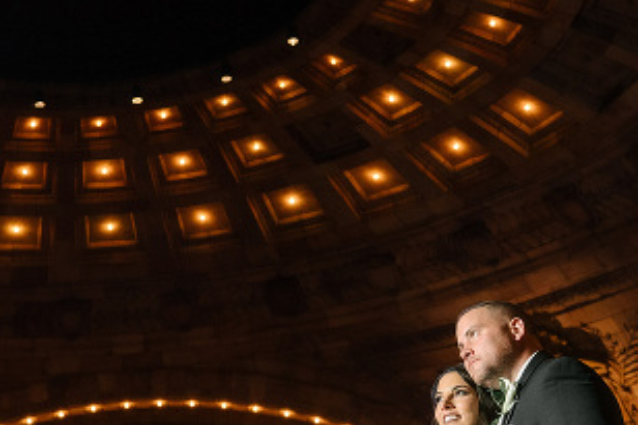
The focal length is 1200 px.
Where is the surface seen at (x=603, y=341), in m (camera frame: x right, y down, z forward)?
(5.02, 2.27, 21.11)

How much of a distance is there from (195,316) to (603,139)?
865 centimetres

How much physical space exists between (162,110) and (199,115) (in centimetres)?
65

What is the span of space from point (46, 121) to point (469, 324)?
55.0 feet

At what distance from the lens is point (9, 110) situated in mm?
20109

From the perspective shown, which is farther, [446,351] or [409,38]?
[446,351]

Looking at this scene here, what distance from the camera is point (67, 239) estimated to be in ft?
76.4

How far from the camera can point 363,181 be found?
2228 centimetres

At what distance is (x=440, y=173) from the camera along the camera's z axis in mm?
21778

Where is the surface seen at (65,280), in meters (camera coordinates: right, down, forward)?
(-4.95, 1.34, 23.45)

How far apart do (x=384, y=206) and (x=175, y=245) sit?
422 centimetres

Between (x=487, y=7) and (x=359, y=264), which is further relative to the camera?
(x=359, y=264)

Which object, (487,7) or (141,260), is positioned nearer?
(487,7)

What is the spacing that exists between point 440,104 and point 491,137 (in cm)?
114

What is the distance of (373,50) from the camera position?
1936cm

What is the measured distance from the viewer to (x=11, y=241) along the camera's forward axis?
23174 mm

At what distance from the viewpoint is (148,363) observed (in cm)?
2353

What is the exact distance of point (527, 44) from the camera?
18.8 m

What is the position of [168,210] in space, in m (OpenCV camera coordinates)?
(-2.85, -0.03, 22.91)

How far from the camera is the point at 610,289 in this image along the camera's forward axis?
2098 cm

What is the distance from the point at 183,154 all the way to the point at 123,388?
496 cm
